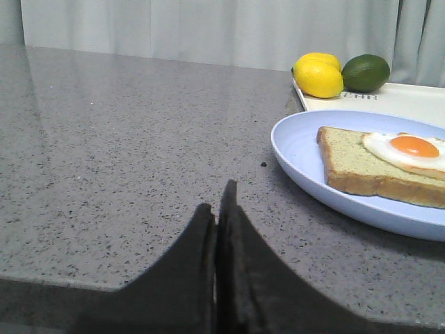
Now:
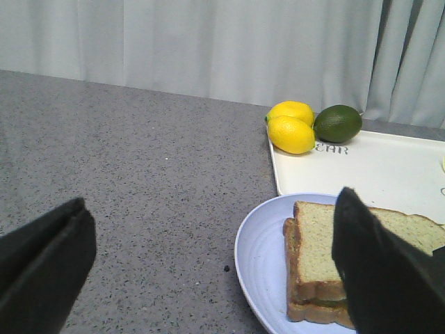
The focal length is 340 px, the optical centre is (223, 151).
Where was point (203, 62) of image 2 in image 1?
[227, 29]
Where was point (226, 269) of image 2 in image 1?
[263, 165]
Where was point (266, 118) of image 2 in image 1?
[293, 68]
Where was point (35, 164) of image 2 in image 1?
[74, 100]
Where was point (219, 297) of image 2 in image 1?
[258, 181]
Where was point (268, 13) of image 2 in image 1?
out of view
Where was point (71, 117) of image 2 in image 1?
[104, 74]
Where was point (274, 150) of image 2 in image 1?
[303, 94]
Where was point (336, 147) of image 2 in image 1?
[365, 95]
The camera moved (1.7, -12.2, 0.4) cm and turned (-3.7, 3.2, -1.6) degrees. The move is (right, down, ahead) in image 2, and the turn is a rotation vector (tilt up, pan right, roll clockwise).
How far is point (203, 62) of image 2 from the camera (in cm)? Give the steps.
Same point in image 1: (227, 29)
Lens distortion: small
With the camera's turn undone = (227, 29) rotated by (3.7, -3.2, 1.6) degrees = (212, 3)
Disparity in y = 3 - 62 = -59 px
Pixels from centre = 3 - 151 = -148 px
Depth = (focal length * move down - pixels from centre * move ahead) / disparity = (340 * (-12.2) - (-148) * 0.4) / (-59) = (-4148 - (-59.2)) / (-59) = -4088.8 / (-59) = 69.3 cm
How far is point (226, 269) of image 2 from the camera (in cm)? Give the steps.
Same point in image 1: (263, 165)
Lens distortion: small
With the camera's turn undone = (263, 165) rotated by (3.7, -3.2, 1.6) degrees = (244, 144)
Disparity in y = 144 - 269 = -125 px
Pixels from centre = 144 - 151 = -7 px
Depth = (focal length * move down - pixels from centre * move ahead) / disparity = (340 * (-12.2) - (-7) * 0.4) / (-125) = (-4148 - (-2.8)) / (-125) = -4145.2 / (-125) = 33.2 cm
